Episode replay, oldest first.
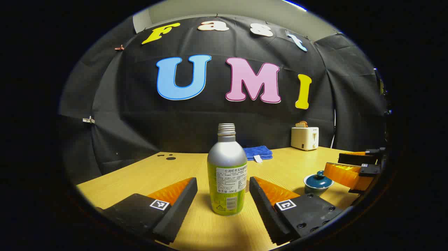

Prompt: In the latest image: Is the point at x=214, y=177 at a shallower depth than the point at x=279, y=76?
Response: Yes

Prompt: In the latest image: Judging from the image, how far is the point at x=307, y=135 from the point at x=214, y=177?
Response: 68.1 cm

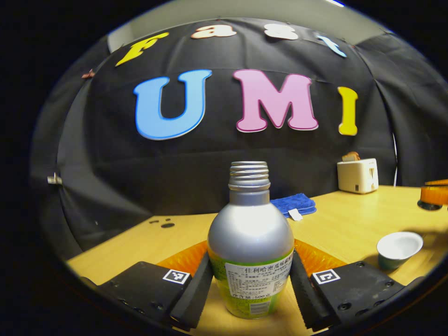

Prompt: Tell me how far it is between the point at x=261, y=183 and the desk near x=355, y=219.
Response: 39.2 cm

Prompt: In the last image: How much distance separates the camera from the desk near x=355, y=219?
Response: 26.2 cm

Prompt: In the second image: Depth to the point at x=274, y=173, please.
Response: 55.7 cm

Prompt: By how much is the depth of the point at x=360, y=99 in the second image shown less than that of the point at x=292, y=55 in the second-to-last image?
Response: 10.8 cm

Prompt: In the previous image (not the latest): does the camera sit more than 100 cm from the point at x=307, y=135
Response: No

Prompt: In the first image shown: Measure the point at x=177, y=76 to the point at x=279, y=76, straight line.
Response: 64.0 cm

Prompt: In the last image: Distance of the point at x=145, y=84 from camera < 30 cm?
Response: No

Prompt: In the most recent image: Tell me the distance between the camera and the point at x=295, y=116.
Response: 51.7 cm

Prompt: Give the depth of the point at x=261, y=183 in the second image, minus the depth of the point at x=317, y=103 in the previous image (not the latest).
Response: -49.8 cm

